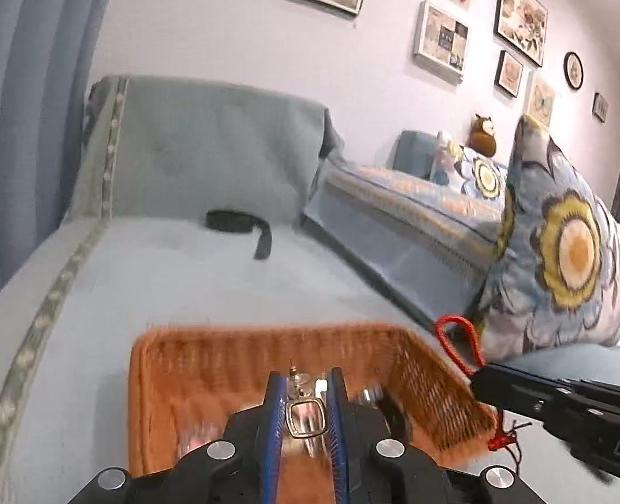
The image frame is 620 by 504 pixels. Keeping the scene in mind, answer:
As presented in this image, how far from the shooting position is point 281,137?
1.11 meters

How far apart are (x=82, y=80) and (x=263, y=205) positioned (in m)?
0.76

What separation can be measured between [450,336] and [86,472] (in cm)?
55.1

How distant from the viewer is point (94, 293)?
1.498ft

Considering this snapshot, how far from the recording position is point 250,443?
79 mm

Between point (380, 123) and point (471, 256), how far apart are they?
0.99 m

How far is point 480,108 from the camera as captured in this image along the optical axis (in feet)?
5.10

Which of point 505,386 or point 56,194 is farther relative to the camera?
point 56,194

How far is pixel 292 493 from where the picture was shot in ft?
0.69

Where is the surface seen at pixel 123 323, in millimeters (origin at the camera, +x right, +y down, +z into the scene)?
(-234, 85, 397)

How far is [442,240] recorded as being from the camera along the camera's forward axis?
0.65m

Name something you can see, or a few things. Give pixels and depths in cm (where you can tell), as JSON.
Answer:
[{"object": "wicker basket", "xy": [251, 351], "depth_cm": 32.1}, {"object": "small metal buckle charm", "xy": [307, 419]}]

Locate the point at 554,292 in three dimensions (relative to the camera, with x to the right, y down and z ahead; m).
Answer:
(0.359, 0.049, 0.431)

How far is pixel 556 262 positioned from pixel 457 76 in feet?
4.47

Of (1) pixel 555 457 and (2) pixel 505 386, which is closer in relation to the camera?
(2) pixel 505 386

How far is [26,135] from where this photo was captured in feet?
1.75

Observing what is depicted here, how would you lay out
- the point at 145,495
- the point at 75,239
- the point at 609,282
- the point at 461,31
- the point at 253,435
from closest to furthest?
the point at 145,495, the point at 253,435, the point at 609,282, the point at 75,239, the point at 461,31

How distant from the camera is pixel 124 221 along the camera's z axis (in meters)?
0.88
